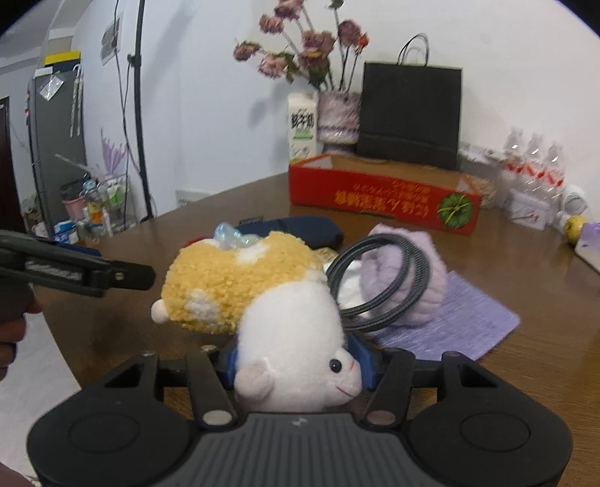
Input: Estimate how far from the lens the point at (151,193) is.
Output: About 56.4 inches from the camera.
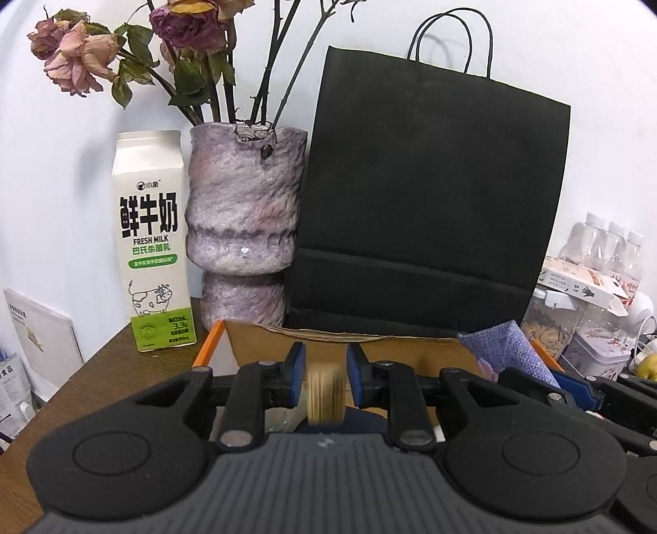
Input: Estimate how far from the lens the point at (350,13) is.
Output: About 11.2 inches from the camera.
